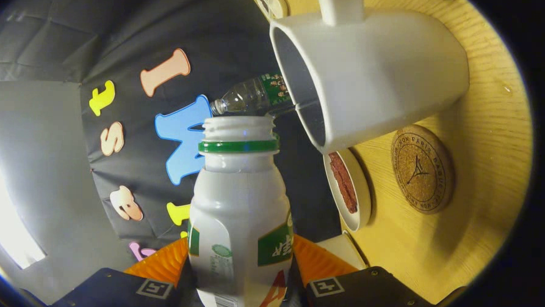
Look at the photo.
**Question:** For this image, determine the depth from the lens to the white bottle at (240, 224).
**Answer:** 78 millimetres

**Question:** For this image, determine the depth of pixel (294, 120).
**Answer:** 711 millimetres

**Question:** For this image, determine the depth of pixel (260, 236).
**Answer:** 81 millimetres

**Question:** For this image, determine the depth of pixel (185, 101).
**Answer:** 748 millimetres

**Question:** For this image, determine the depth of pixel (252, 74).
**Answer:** 713 millimetres

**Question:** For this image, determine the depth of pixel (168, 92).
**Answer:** 745 millimetres

